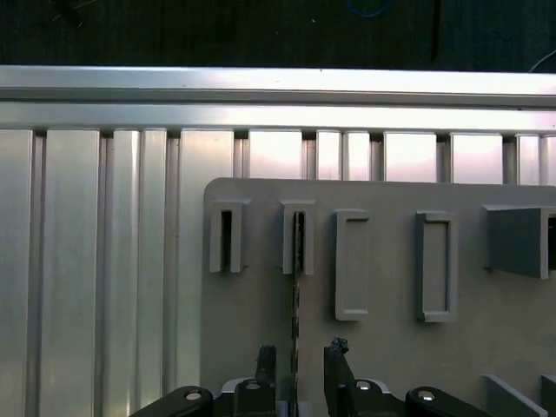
The grey plastic holder seen at (437,226): how long? Roughly is fine. -> The span of the grey plastic holder seen at (437,226) along its longest direction is 0.06m.
